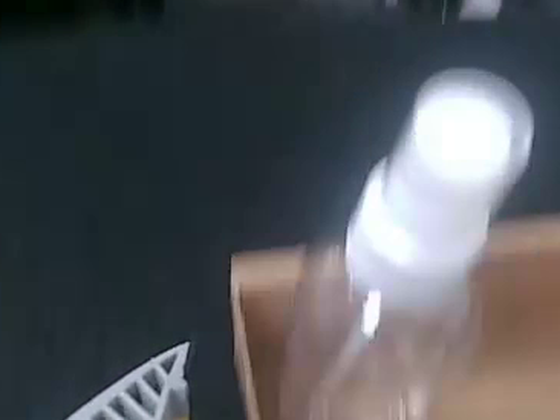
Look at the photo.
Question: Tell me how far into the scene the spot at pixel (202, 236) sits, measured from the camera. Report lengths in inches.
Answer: ~10.4 in

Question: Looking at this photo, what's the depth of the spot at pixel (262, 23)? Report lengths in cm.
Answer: ~34.1 cm

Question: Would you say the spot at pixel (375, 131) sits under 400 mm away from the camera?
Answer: yes

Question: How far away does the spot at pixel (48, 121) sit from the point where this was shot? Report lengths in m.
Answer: ~0.297 m

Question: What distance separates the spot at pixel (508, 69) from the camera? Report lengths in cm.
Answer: ~32.9 cm

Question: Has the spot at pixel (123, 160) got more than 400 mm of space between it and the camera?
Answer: no

